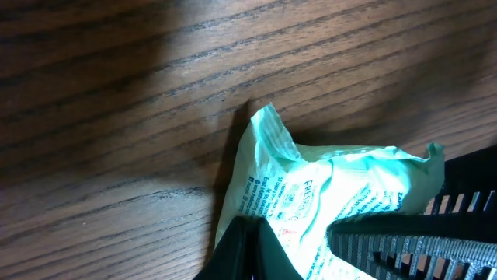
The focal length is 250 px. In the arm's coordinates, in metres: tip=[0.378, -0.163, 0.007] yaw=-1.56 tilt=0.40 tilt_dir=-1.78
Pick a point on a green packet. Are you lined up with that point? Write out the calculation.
Green packet: pixel (304, 186)
Spot straight below the gripper: (232, 200)
Offset right in the picture: about 0.021 m
Offset up in the picture: about 0.017 m
Picture right, in the arm's axes = (cos(yaw), sin(yaw)) = (cos(-1.56), sin(-1.56)) = (0.011, -1.000)
Picture up, in the arm's axes = (-sin(yaw), cos(yaw)) = (1.000, 0.011)
Move = offset right * picture right + offset up * picture up = 0.021 * (0.011, -1.000) + 0.017 * (1.000, 0.011) = (0.017, -0.021) m
Goal = tip + move = (0.378, -0.163) + (0.017, -0.021) = (0.395, -0.184) m
Length of the move = sqrt(0.017^2 + (-0.021)^2) = 0.027 m
Lined up (within 0.02 m)? 0.027 >= 0.02, so no
